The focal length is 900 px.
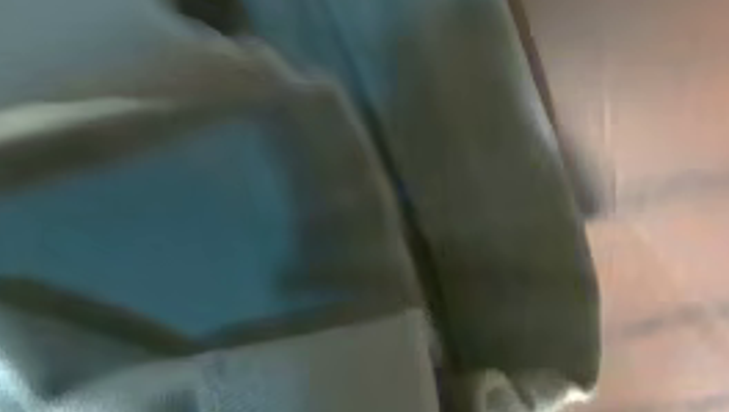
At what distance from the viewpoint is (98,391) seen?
0.405ft

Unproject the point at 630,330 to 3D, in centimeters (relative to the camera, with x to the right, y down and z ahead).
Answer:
(3.5, 1.7, 12.9)

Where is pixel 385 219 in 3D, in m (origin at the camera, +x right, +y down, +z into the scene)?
(0.002, 0.002, 0.113)

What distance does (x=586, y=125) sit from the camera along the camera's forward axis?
0.363 ft

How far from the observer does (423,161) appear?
0.11 meters

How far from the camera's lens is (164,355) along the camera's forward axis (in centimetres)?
12.1

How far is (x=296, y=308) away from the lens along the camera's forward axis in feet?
0.39

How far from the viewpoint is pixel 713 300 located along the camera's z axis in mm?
126

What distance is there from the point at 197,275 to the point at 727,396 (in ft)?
0.25

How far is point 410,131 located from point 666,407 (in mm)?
61

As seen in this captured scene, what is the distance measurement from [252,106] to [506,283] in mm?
40

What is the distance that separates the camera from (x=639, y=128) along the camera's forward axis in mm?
111

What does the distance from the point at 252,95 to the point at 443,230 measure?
0.097ft

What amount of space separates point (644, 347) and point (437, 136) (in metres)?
0.05

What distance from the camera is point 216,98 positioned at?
0.10 meters

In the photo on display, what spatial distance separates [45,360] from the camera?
0.12 meters

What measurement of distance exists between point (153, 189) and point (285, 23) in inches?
1.09

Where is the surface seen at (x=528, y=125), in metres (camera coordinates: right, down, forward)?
(0.019, -0.009, 0.109)
